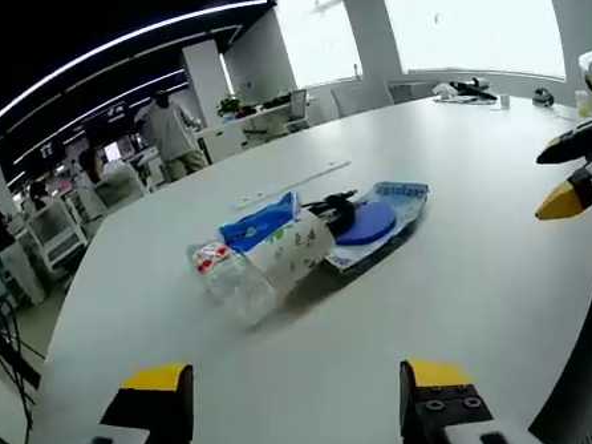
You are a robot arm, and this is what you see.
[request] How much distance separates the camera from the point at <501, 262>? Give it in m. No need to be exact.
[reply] 0.25 m
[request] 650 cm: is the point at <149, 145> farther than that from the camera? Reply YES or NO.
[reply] NO
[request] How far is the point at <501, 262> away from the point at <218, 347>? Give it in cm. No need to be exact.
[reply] 32 cm
